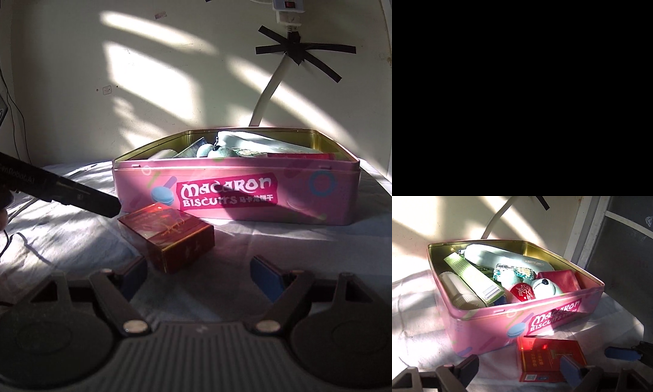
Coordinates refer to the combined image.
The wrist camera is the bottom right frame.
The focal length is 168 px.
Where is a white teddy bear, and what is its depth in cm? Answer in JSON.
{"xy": [543, 288], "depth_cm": 24.3}
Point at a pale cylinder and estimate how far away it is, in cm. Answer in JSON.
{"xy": [456, 291], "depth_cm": 22.1}
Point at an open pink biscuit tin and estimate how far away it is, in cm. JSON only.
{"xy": [487, 329], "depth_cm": 19.1}
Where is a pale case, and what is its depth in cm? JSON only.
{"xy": [498, 256], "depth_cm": 35.6}
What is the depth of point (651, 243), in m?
0.380
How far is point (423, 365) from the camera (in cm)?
18.0
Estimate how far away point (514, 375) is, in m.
0.201
